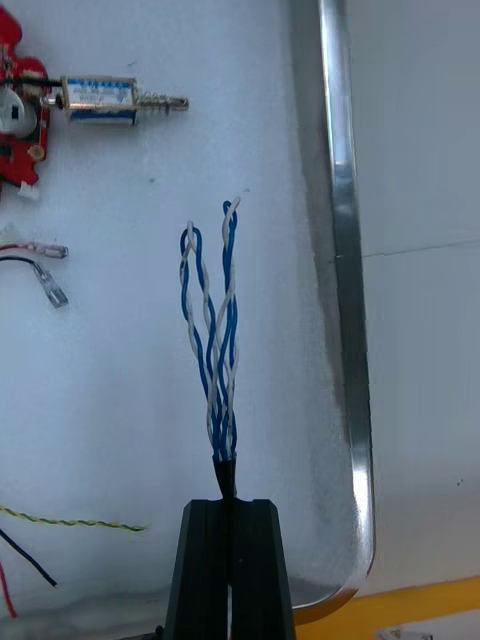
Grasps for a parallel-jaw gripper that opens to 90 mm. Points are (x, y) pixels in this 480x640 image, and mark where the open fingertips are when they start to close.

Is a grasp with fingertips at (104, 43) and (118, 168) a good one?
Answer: Yes

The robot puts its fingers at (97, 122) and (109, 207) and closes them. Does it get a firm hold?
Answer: No

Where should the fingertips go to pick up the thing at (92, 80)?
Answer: [[101, 62], [109, 151]]

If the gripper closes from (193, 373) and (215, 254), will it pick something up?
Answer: No

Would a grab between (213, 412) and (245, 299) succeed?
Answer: Yes

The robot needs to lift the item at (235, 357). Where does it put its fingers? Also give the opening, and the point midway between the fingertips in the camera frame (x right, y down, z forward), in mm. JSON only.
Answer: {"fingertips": [[225, 297], [233, 411]], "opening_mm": 59, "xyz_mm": [-1, 18, 199]}

